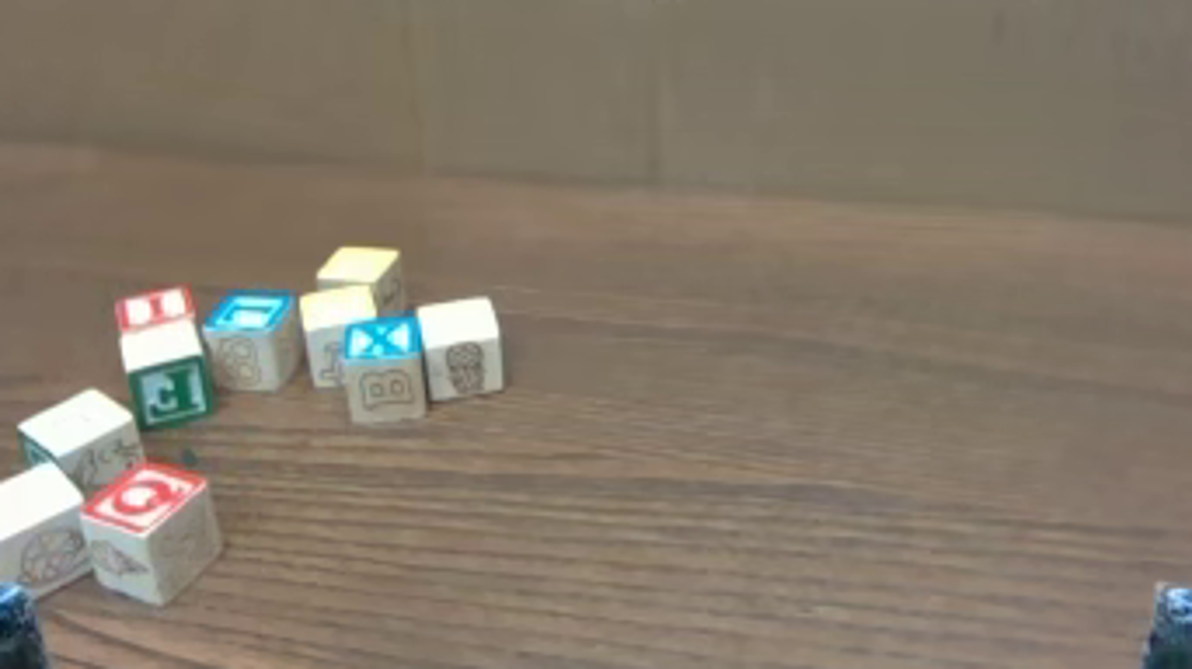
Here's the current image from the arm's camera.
**Jaw opening for the red-marked cube? I need it in cm.**
4.8 cm.

**Distance of the red-marked cube from the lens? I need it in cm.**
35.5 cm.

